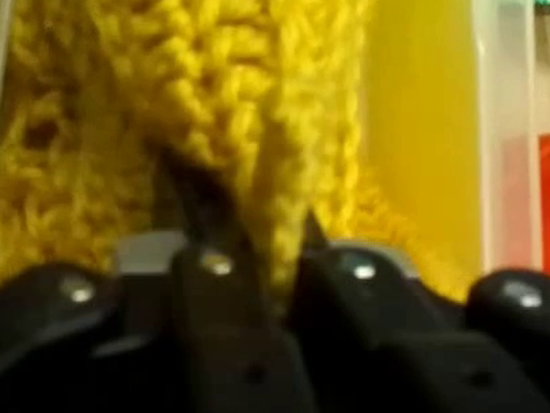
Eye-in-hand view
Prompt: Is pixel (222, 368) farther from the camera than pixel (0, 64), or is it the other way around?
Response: pixel (0, 64)

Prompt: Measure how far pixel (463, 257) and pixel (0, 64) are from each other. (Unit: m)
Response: 0.102 metres

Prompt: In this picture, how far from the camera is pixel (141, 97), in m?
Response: 0.146 metres

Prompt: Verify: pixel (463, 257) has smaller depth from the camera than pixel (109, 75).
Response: no

